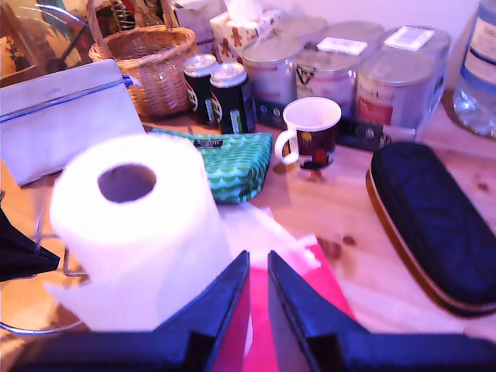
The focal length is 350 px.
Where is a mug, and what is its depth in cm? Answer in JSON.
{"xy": [312, 118], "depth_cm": 49.5}
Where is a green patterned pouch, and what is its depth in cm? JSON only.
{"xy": [236, 159], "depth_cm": 49.2}
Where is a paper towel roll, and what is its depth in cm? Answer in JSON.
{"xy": [135, 213], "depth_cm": 20.3}
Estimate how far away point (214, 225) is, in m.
0.222
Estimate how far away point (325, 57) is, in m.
0.534
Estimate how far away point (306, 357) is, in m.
0.075
